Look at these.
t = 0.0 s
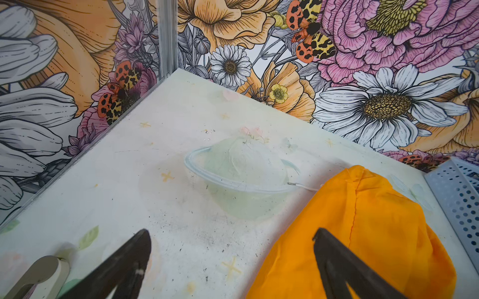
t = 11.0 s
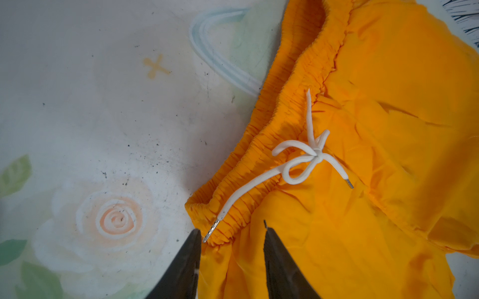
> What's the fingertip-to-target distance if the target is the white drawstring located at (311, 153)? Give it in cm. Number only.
9.7
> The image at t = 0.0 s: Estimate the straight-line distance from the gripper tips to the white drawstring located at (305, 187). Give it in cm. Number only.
34.6
